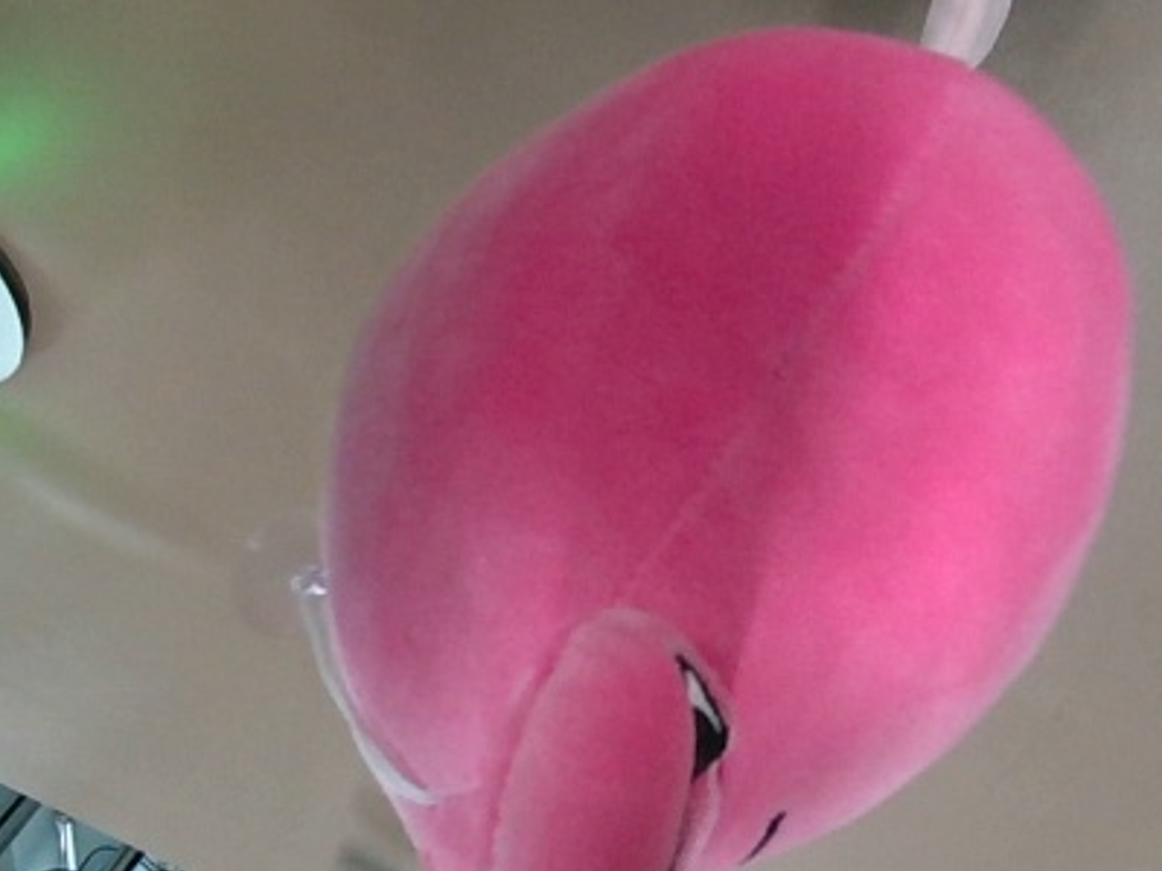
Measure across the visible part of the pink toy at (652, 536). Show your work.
True size ~ 15.2 cm
Edge pixels: (409, 825), (1020, 102)
Apparent size = sqrt((1020 - 409)**2 + (825 - 102)**2) = 947 px
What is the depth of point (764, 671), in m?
0.15
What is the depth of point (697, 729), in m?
0.14
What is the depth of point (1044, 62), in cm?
40.3
